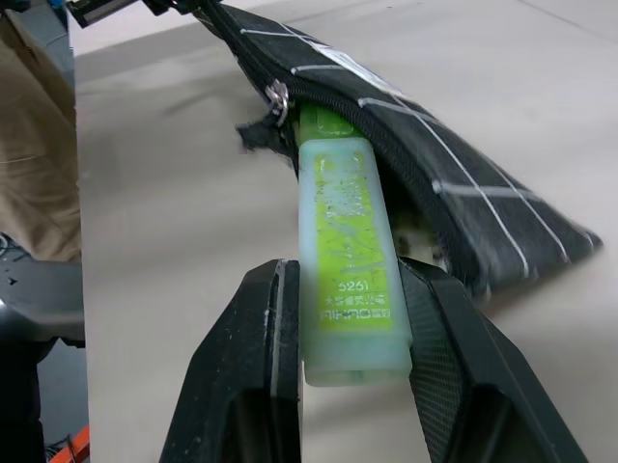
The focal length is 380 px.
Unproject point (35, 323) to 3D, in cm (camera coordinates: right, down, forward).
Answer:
(-26.3, 9.0, 36.9)

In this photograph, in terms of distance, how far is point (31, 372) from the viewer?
1.125 feet

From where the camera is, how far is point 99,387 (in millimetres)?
172

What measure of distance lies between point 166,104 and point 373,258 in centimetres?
27.1

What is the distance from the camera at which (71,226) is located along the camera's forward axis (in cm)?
80.6

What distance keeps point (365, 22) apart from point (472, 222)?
0.295 meters

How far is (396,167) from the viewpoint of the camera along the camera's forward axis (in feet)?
0.396

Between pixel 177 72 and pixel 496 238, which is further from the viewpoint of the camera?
pixel 177 72

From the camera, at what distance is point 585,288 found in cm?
16.2

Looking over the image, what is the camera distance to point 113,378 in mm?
173

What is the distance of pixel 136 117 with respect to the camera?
0.984 feet

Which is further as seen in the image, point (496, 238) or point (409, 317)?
point (496, 238)

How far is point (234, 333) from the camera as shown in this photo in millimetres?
65

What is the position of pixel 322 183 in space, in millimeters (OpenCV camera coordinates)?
(5, -14, 109)

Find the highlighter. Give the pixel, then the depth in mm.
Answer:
(347,253), 91 mm

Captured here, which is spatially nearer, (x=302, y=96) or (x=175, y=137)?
(x=302, y=96)

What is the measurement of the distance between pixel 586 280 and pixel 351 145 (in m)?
0.126

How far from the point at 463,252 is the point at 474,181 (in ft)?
0.104
